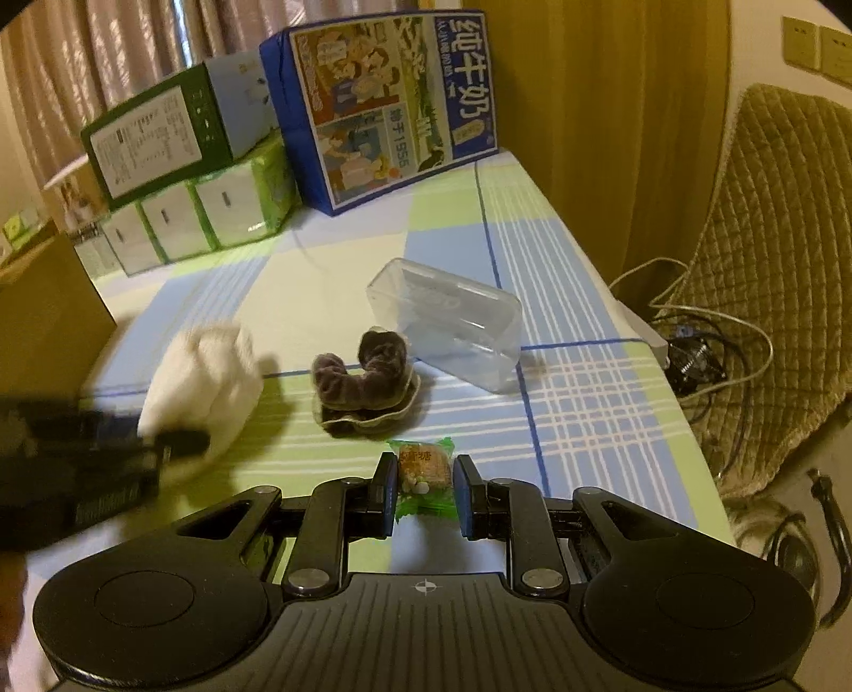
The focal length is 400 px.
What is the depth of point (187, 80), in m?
0.273
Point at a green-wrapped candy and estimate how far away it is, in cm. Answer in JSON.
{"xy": [424, 474], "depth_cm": 13.5}
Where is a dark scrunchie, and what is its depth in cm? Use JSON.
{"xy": [368, 381], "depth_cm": 20.8}
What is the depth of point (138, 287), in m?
0.406
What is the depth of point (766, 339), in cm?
45.8
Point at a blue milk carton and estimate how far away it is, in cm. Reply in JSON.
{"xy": [394, 101], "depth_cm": 38.8}
